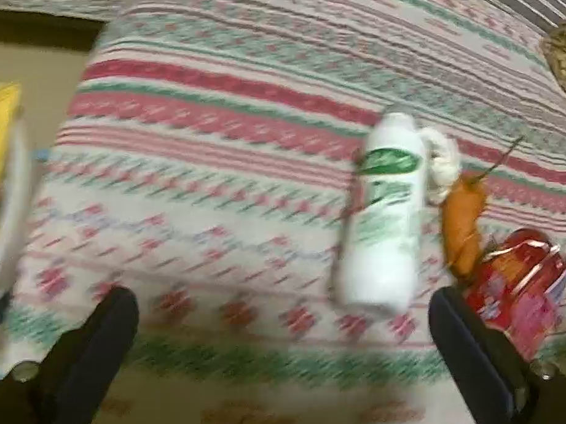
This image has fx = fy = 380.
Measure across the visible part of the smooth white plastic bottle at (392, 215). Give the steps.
Real span ≈ 3.3 cm
Endpoints: (351, 207), (420, 221)
Span in pixels = sqrt((420 - 351)^2 + (221 - 207)^2) = 70 px
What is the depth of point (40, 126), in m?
0.491
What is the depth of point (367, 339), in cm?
17.1
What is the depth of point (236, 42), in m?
0.226
